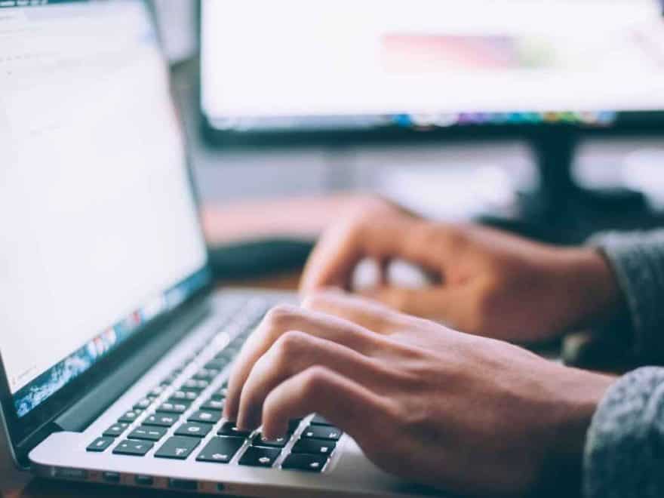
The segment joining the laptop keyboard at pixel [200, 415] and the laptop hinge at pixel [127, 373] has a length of 2.7 inches.
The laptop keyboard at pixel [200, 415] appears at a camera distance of 21.7 inches.
